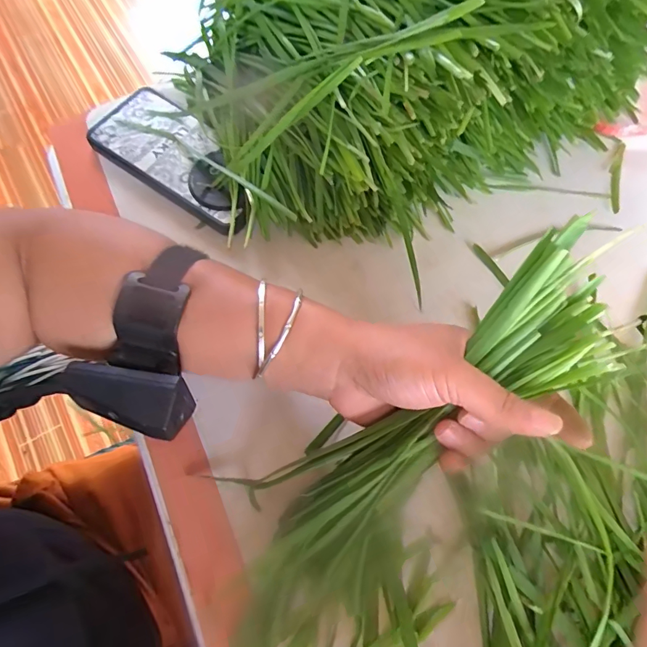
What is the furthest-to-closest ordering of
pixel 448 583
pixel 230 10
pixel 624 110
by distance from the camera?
1. pixel 624 110
2. pixel 230 10
3. pixel 448 583

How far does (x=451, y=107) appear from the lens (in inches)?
11.15

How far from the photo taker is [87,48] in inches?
52.98

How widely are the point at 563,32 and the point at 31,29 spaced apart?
5.394 ft

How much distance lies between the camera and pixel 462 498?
26.7cm

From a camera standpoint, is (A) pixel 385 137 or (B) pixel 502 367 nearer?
(B) pixel 502 367

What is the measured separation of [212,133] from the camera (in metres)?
0.361

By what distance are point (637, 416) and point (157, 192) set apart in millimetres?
392

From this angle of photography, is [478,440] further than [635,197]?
No

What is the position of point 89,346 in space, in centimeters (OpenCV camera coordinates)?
(-13.8, 1.3, 25.3)

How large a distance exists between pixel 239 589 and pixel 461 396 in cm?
16.9

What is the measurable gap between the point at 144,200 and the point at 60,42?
1.398 m

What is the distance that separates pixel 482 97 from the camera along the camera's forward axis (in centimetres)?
29.4

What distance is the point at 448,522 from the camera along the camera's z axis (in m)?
0.264

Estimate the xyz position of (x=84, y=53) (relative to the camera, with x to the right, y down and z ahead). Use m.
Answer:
(-0.732, -0.826, 1.321)

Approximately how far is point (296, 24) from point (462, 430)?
296 millimetres

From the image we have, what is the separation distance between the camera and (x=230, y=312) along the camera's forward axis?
239mm

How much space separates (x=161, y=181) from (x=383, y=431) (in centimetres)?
26.4

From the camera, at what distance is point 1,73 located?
1310 mm

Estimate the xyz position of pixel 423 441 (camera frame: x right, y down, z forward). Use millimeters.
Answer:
(54, 64, 233)

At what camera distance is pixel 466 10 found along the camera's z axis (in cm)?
23.6

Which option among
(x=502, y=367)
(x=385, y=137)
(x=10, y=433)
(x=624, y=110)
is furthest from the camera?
(x=10, y=433)
